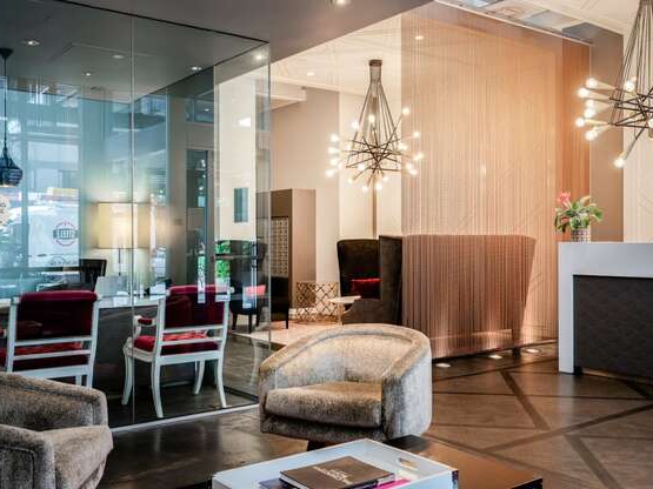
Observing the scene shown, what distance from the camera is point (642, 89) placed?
24.3 ft

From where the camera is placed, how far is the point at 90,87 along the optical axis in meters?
4.15

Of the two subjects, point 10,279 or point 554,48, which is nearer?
point 10,279

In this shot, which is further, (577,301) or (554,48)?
(554,48)

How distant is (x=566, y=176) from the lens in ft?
24.8

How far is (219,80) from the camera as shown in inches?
191

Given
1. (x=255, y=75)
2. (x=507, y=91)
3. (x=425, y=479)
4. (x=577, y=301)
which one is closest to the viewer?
(x=425, y=479)

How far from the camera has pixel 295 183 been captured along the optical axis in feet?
35.3

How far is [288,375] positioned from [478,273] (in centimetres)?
374

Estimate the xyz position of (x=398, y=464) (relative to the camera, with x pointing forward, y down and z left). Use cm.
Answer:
(226, 75, -24)

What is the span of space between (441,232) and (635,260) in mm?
1766

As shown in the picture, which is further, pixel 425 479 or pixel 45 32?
pixel 45 32

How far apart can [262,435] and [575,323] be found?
3247mm

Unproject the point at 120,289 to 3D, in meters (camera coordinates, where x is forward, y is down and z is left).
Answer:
(4.24, 0.29, 1.30)

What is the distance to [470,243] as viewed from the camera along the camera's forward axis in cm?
664

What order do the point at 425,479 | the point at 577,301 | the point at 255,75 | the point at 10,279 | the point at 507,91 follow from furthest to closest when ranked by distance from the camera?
the point at 507,91, the point at 577,301, the point at 255,75, the point at 10,279, the point at 425,479

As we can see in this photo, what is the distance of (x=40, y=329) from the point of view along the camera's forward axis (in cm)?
395

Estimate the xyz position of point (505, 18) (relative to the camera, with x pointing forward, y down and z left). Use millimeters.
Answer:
(7021, -2383, -1882)

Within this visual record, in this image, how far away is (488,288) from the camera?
6.80 m

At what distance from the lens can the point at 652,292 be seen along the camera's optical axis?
540cm

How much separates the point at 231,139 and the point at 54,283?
1.60 m

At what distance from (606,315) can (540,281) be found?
1.71 meters

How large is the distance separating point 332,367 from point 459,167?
11.8 ft
